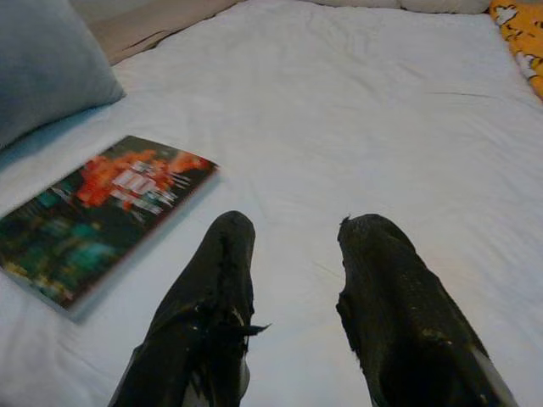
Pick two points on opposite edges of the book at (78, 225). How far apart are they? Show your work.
True size ~ 19.9 cm
Edge pixels: (21, 285), (159, 143)
Size in the image = sqrt((159 - 21)**2 + (285 - 143)**2) = 198 px
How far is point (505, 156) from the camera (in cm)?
43.9
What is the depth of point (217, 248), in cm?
8.0
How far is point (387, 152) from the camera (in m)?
0.436
